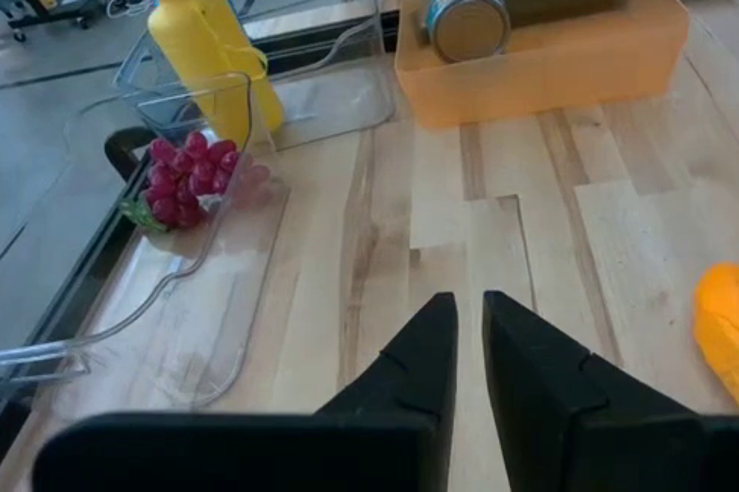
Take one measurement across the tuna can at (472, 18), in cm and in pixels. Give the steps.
Actual span: about 8.2 cm
Opposite edges: (426, 26), (507, 13)
Span in the image = sqrt((507 - 426)^2 + (26 - 13)^2) = 82 px
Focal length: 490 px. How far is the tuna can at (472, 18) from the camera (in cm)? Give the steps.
Depth = focal length * actual span / span in the image = 490 * 8.2 / 82 = 49.0 cm
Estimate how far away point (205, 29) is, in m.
0.41
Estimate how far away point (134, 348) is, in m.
0.36
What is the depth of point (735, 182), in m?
0.36
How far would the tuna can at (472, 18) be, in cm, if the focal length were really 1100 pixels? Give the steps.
Depth = focal length * actual span / span in the image = 1100 * 8.2 / 82 = 110.0 cm
